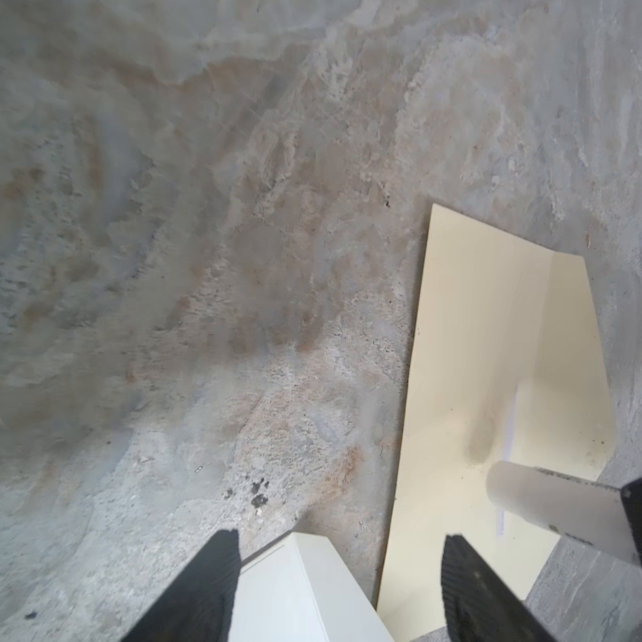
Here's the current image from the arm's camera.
Q: gripper pushed 200 mm where it points... still short of the cream envelope? Write 1 for yes and 0 for no.
A: 0
Q: Which side would I find the cream envelope on relative to my fingers, left or right?
A: Right.
